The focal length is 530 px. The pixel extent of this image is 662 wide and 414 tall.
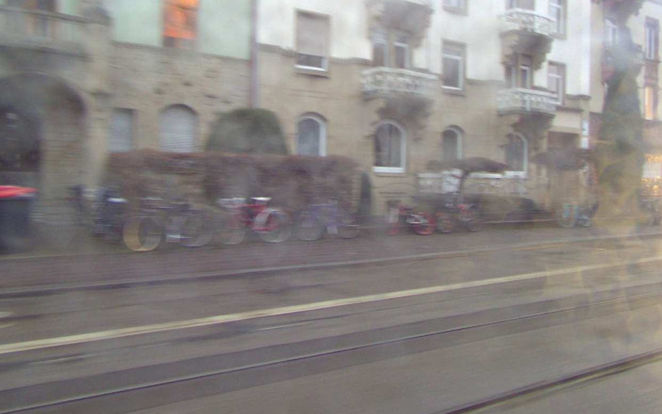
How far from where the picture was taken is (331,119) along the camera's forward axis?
19971mm

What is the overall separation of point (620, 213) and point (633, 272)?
12163 millimetres

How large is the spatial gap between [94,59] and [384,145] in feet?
40.9

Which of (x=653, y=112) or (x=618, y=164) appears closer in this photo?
(x=618, y=164)

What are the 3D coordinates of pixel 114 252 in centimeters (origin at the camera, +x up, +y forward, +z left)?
(-85, 986, 416)

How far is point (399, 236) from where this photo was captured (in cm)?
1361

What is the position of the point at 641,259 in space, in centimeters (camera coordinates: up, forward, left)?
(-96, 1078, -603)

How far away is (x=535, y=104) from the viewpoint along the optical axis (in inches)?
964

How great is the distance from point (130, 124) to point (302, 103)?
6.32 meters

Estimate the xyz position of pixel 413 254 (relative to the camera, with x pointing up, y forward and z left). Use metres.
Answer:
(-0.90, 10.79, -1.64)

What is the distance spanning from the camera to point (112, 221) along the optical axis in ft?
35.0

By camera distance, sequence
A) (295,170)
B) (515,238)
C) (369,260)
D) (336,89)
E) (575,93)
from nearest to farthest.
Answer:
(369,260) → (295,170) → (515,238) → (336,89) → (575,93)

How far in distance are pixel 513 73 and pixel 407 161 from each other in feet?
25.6

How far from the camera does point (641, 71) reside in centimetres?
3235

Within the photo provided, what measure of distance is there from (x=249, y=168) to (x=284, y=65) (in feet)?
27.0

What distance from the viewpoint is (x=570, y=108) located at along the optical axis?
28.1 m

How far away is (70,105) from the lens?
14153 millimetres

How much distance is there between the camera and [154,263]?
10.3 meters

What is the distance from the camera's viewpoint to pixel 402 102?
21.4 meters

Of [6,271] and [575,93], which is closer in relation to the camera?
[6,271]

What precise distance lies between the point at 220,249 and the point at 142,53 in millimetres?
8361

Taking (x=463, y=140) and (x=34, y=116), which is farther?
(x=463, y=140)

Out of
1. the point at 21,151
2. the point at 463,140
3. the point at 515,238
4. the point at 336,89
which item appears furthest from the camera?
the point at 463,140
